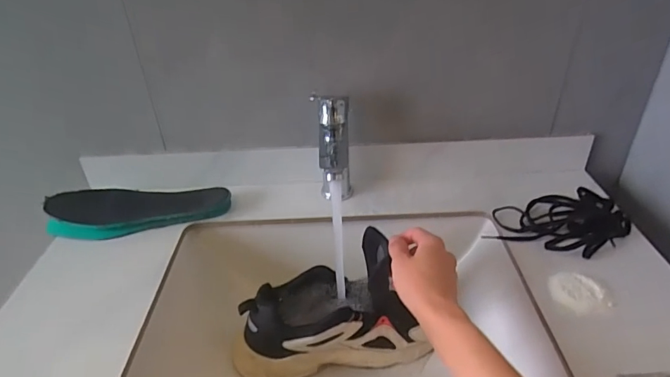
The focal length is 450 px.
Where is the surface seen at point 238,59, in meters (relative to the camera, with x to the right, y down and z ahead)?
(-0.151, -0.201, 0.696)

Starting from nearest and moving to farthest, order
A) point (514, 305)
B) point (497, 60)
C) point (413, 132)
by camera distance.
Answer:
point (514, 305)
point (497, 60)
point (413, 132)

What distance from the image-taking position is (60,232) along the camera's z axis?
0.62 meters

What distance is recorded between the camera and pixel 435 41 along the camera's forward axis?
68.0cm

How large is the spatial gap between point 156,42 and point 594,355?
0.68 m

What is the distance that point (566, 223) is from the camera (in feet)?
1.97

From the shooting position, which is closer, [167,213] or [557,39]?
[557,39]

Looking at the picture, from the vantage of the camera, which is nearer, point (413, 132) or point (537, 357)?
point (537, 357)

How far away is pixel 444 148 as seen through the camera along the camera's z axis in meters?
0.68

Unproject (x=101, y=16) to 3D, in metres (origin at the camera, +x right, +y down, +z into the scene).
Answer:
(-0.428, -0.316, 0.820)

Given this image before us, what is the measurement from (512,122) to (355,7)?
295 mm

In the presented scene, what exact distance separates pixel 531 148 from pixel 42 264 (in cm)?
67.7

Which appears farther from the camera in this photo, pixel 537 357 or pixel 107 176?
pixel 107 176

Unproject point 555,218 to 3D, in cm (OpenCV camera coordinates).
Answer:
(30.0, 4.1, 60.8)

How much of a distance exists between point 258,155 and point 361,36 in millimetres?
249

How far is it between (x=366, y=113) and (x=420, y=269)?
34.7 cm

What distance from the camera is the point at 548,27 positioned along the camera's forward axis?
580mm

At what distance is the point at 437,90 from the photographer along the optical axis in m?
0.70

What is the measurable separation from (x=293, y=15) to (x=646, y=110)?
54.5 centimetres

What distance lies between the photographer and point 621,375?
0.43 meters

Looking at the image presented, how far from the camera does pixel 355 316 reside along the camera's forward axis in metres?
0.54

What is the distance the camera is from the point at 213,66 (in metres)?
0.69

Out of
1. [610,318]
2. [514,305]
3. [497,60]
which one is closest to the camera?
[610,318]
